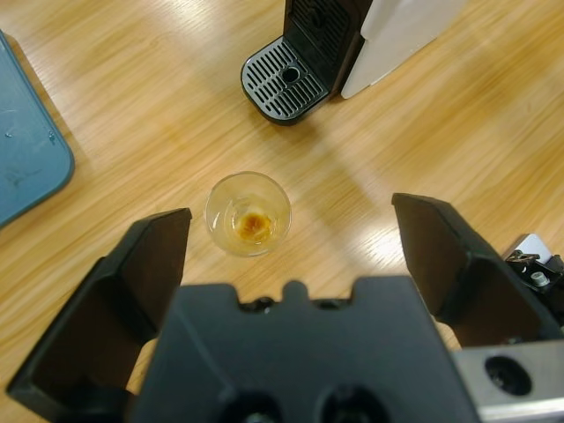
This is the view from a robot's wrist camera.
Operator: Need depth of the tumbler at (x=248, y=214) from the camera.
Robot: 11.7 in
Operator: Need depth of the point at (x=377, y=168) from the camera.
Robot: 12.5 in
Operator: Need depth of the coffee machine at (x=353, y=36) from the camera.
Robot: 8.4 in
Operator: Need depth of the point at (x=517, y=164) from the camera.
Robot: 13.3 in
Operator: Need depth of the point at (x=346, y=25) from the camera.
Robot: 8.2 in
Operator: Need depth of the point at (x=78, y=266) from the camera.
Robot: 10.8 in
